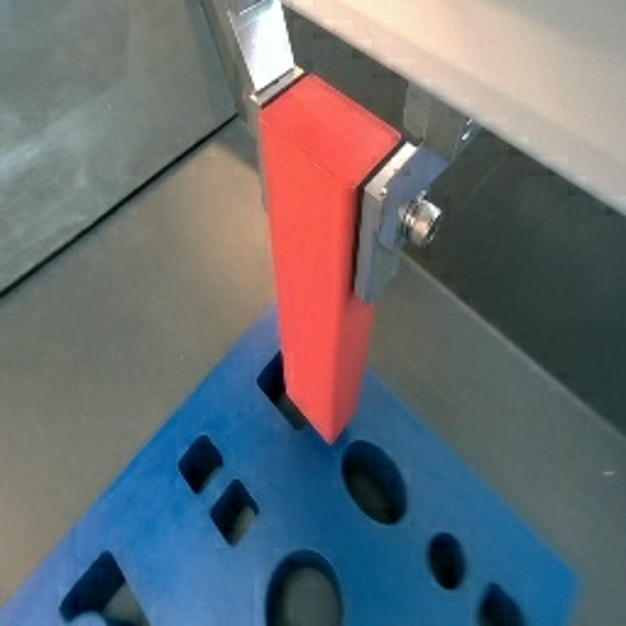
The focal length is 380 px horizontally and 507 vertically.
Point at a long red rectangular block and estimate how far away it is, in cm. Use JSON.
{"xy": [319, 147], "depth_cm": 11.0}
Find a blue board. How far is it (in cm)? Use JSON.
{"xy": [231, 497], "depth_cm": 24.1}
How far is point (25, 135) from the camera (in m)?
0.364
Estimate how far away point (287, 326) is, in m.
0.174
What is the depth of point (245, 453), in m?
0.241
